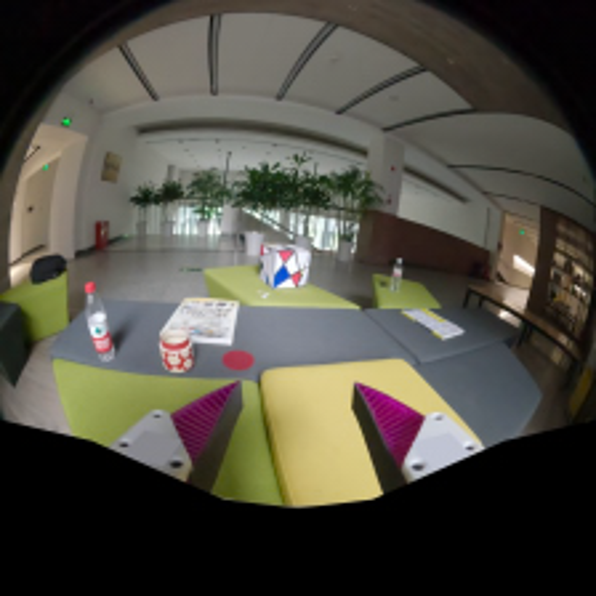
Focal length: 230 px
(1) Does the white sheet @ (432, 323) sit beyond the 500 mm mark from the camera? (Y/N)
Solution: Y.
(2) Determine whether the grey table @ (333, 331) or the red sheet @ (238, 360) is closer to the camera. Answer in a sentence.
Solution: For the grey table @ (333, 331) versus the red sheet @ (238, 360), closer to the camera is the red sheet.
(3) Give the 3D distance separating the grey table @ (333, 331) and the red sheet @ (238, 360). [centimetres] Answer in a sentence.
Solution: As the crow flies, the grey table @ (333, 331) to the red sheet @ (238, 360) is 40.7 cm.
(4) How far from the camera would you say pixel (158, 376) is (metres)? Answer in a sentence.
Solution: Measured from the camera, pixel (158, 376) is 0.490 m away.
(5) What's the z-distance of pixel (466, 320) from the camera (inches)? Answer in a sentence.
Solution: From the lens, pixel (466, 320) is about 47.1 in away.
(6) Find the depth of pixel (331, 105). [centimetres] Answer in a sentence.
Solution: The range from the camera to pixel (331, 105) is 316.2 cm.
